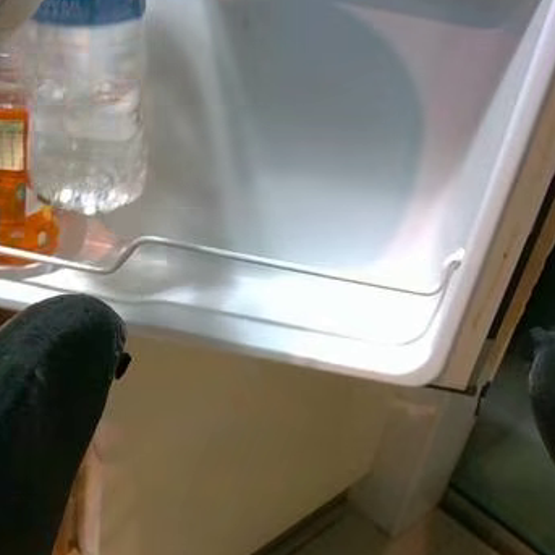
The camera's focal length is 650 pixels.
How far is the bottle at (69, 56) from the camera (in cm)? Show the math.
Real size ≈ 5.4 cm
Edge pixels: (28, 57), (143, 55)
Size in the image = √((143 − 28)² + (57 − 55)²) = 115 px
Depth = focal length × real size ÷ size in the image = 650 × 5.4 ÷ 115 = 30.5 cm
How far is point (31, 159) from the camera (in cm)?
33.5
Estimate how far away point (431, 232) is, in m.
0.37
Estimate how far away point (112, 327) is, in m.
0.10
